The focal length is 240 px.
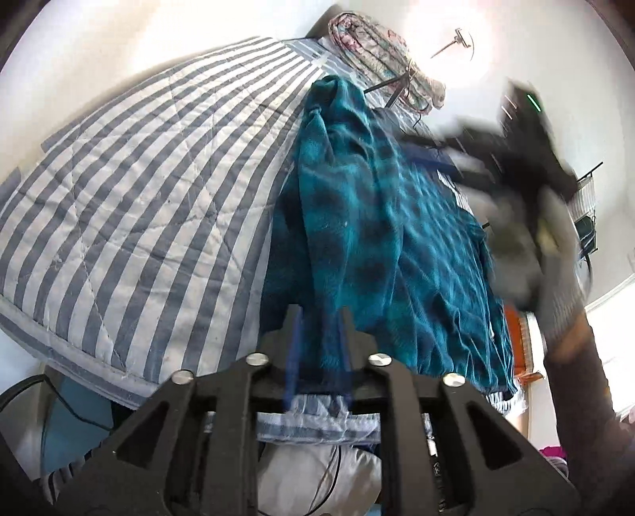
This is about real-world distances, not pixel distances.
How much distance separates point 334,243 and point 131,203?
119mm

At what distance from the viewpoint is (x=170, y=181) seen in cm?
12.6

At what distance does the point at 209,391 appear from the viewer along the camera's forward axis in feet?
0.20

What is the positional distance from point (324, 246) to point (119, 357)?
0.12m

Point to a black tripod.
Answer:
(403, 81)

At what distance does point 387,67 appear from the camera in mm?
877

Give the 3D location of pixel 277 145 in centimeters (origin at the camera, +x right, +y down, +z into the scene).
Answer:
(-3.8, -10.0, 20.8)

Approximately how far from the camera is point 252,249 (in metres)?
0.15

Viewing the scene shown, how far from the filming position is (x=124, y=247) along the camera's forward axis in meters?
0.10

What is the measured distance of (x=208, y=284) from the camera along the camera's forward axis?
0.12 m

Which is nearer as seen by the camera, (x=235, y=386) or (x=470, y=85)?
(x=235, y=386)

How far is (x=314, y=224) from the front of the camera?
0.461 ft

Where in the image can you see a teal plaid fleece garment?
(397, 237)

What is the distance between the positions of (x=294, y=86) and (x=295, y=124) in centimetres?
12.6

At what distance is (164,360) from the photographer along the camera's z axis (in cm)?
9.1

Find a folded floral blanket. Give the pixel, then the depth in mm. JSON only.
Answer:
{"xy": [377, 52], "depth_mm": 821}

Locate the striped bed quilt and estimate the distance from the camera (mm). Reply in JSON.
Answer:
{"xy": [139, 198], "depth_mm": 109}

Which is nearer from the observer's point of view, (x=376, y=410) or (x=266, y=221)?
(x=376, y=410)

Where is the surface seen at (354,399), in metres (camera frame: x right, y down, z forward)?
(0.010, 0.042, 0.062)

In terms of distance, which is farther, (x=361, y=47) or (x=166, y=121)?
(x=361, y=47)

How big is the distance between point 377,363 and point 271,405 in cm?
3.6
